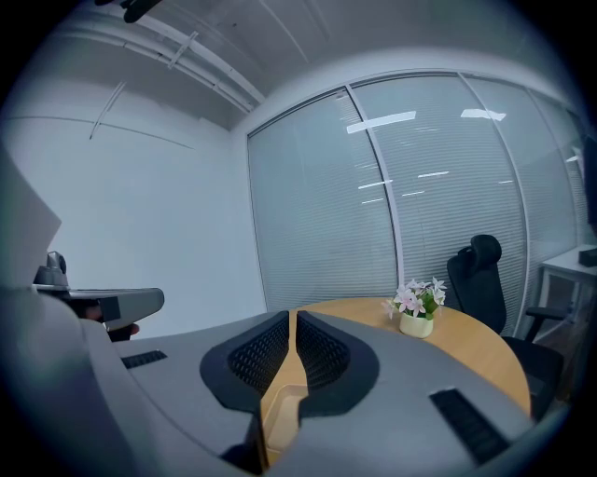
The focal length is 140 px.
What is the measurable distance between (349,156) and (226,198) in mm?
1102

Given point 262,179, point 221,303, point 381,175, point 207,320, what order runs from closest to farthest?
point 381,175, point 207,320, point 221,303, point 262,179

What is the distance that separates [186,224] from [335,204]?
1079mm

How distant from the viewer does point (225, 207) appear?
3.919 feet

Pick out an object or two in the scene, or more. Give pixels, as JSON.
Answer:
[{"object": "container", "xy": [281, 410]}]

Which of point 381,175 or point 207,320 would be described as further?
point 207,320

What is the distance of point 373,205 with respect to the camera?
799mm

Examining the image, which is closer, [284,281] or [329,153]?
[329,153]

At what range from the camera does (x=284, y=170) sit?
1055mm

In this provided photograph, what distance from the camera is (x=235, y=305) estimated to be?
1088 millimetres

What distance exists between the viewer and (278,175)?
1083 mm

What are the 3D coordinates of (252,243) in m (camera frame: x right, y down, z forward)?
(-0.399, 0.023, 1.194)

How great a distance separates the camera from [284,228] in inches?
42.62

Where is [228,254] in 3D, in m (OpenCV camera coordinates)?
(-0.605, 0.119, 1.143)

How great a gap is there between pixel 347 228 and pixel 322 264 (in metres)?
0.297

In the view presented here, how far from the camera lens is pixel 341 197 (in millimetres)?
882

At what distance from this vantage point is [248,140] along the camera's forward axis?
121.3 cm

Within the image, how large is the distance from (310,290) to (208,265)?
0.807 meters
